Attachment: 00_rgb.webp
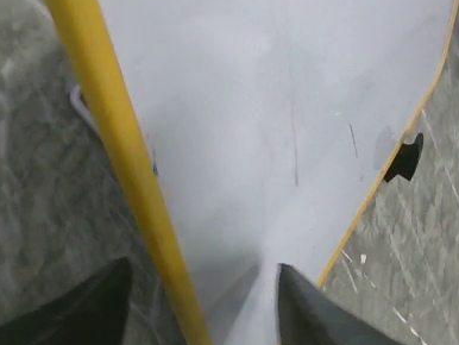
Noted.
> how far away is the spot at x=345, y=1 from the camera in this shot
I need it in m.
0.153
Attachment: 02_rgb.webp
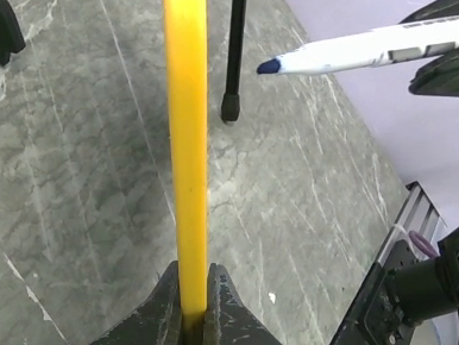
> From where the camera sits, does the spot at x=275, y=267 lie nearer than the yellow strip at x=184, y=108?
No
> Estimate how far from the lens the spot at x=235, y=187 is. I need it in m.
0.429
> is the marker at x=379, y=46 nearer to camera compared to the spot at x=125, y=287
Yes
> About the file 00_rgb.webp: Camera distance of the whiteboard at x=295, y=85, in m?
0.138
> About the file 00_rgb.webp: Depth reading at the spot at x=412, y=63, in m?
0.270
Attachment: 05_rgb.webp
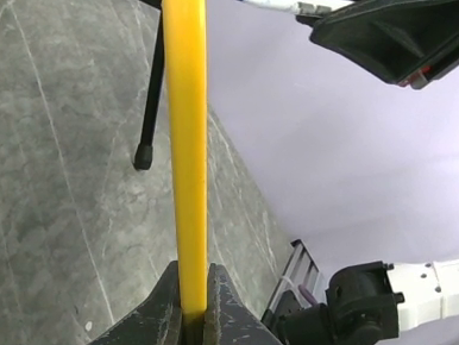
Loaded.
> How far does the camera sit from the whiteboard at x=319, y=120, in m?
0.795
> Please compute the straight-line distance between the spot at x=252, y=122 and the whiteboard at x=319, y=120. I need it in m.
0.115
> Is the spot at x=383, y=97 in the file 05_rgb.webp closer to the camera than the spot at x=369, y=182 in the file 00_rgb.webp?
No
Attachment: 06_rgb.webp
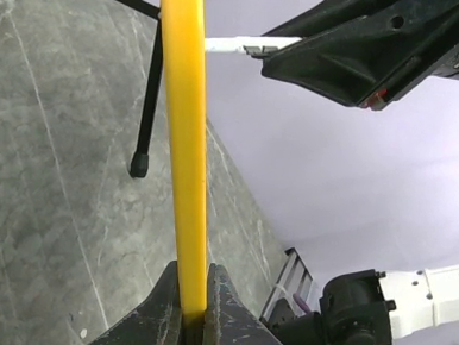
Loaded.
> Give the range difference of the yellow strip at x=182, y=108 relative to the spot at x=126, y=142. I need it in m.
-0.443
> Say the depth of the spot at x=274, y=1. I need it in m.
0.785
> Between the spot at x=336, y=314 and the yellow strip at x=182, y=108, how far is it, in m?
0.487
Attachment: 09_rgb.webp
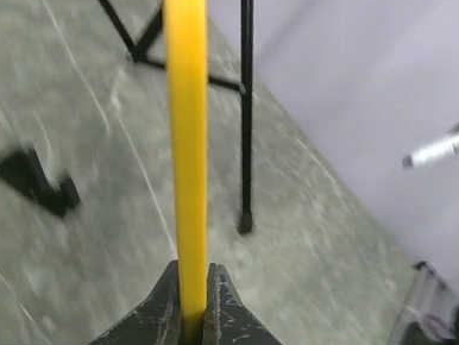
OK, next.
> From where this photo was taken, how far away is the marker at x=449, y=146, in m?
0.267
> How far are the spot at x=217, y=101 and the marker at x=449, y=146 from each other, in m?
0.453
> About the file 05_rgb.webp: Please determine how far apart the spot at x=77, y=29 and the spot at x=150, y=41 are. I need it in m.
0.190
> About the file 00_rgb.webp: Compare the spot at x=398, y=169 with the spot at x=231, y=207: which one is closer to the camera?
spot at x=231, y=207
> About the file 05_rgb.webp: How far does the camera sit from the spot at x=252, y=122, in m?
0.827
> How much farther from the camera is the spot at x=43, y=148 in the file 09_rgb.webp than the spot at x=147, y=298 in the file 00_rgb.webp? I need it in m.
0.217
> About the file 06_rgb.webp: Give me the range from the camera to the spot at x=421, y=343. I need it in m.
0.797
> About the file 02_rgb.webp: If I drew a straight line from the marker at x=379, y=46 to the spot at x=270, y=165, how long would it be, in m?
0.364
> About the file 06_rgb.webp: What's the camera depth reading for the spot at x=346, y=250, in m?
0.823
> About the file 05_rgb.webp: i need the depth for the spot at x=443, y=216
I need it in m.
0.769
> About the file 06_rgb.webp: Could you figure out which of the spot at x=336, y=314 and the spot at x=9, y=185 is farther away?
spot at x=336, y=314
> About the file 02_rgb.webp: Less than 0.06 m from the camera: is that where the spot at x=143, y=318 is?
No
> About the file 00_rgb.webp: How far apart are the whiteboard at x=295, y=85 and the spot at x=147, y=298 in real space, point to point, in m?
0.119
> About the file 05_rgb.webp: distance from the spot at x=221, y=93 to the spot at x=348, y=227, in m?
0.325
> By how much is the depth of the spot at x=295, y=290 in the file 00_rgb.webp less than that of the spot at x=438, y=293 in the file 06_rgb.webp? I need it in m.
0.380
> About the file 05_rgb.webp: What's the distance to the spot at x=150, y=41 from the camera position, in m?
0.708
